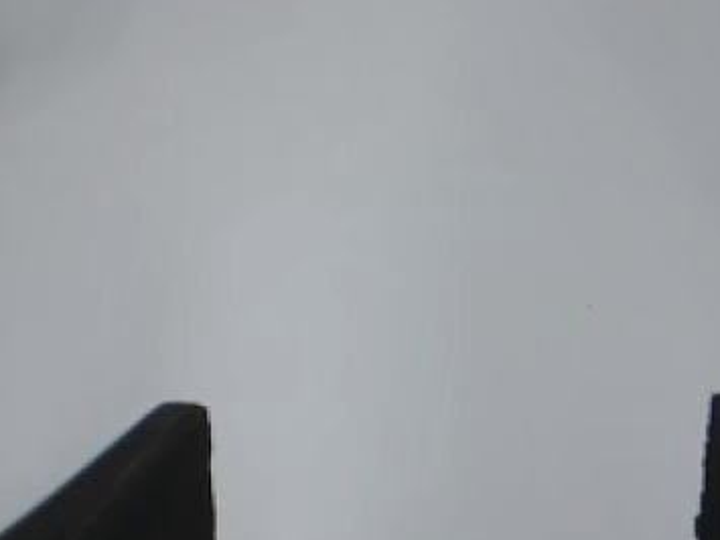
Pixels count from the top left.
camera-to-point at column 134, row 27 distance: 50.7 centimetres
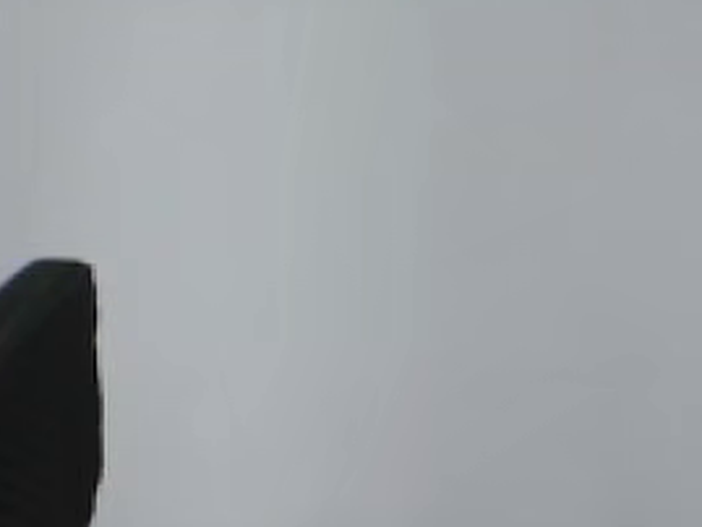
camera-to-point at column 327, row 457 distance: 36.6 centimetres
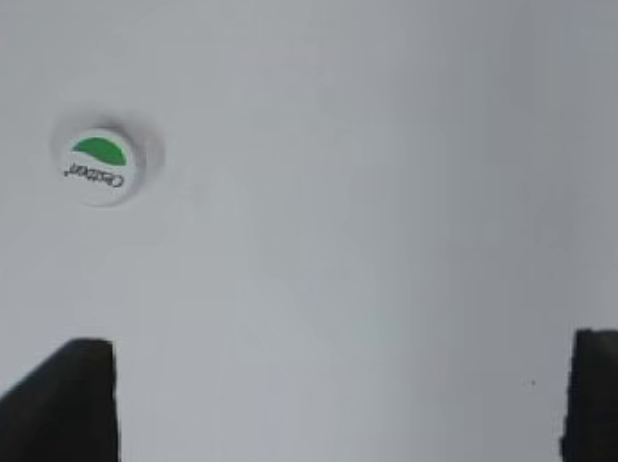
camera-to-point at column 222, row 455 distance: 36.1 centimetres
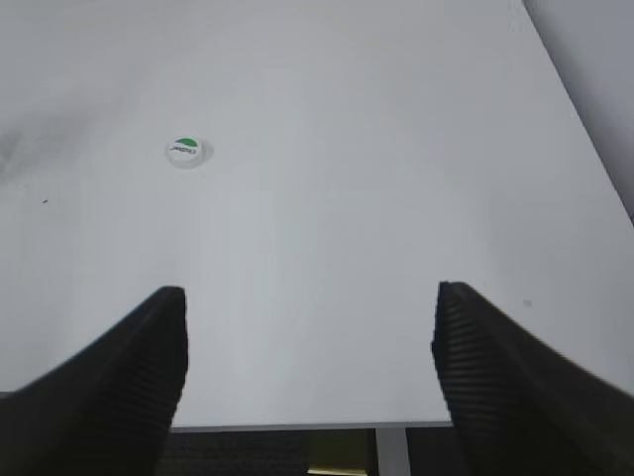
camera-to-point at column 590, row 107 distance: 54.4 centimetres
